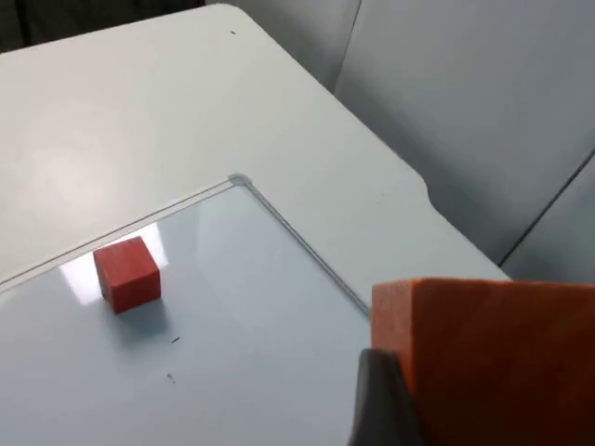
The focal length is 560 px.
I want to know how far the surface at x=90, y=258 is from the surface at x=414, y=422. A rough figure will do. Write numbers in words.

Twenty-three inches.

Camera-to-surface at x=90, y=258 range? A rough figure will do. Write numbers in words.

Twenty-four inches.

If I'm looking through this camera, how far away is the surface at x=476, y=115? A rough figure will do. Write numbers in words.

Twenty-nine inches.

How far from the surface at x=476, y=115 is the surface at x=141, y=251? A rough figure will do. Write numbers in words.

Eighteen inches.

Work out which of the surface at x=401, y=328 and the surface at x=143, y=404 is closer to the camera.

The surface at x=401, y=328.

Looking at this photo, what's the depth of the surface at x=52, y=130? A rough figure will do. Write numbers in words.

Twenty-eight inches.

